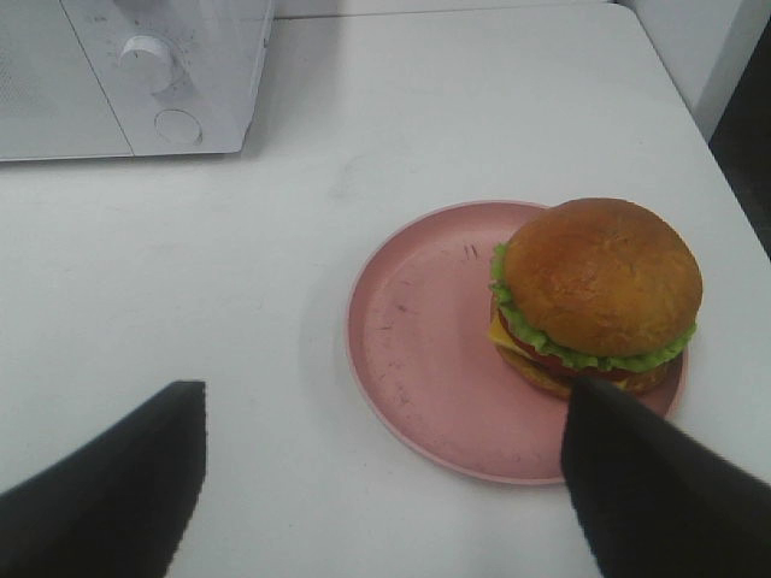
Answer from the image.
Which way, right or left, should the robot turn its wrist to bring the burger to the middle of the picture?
right
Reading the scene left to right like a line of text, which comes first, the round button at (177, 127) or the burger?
the round button
